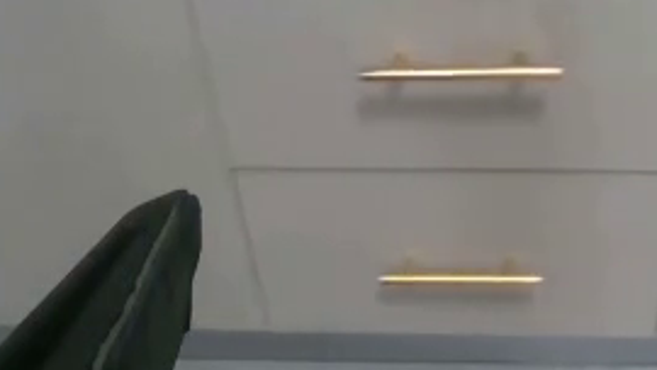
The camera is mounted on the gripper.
What distance is the spot at pixel (619, 64) from the camera at, in centimeters? -> 60.1 cm.
Is the spot at pixel (556, 320) or is the spot at pixel (507, 45) the farther one from the camera? -> The spot at pixel (556, 320).
What's the depth to the spot at pixel (98, 108), in centimeters? -> 72.3 cm.
I need the actual distance from the spot at pixel (256, 239) to the spot at pixel (619, 64), not the on-screen one. (in centimeters) -> 38.1 cm.
What is the distance between the camera and the spot at pixel (256, 239), in centimeters? -> 79.1 cm.
Estimate how far from the lens the spot at pixel (646, 47) is. (in centimeters) -> 58.8 cm.
From the camera, how far is the spot at pixel (69, 49), in centimeters? -> 68.9 cm.
How distant is the spot at pixel (69, 49) from the spot at pixel (507, 45), in centimeters? -> 35.4 cm.
